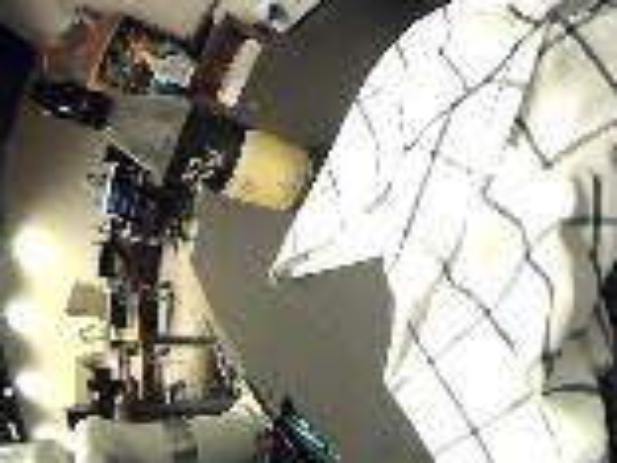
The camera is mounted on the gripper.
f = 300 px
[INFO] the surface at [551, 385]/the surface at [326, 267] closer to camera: the surface at [551, 385]
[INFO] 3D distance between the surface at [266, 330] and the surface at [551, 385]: 13.5 inches
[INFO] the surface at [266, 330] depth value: 14.9 inches
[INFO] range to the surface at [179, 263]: 168.9 inches
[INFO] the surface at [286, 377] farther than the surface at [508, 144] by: 7.6 inches
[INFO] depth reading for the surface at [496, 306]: 5.3 inches
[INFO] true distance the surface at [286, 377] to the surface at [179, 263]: 172.2 inches
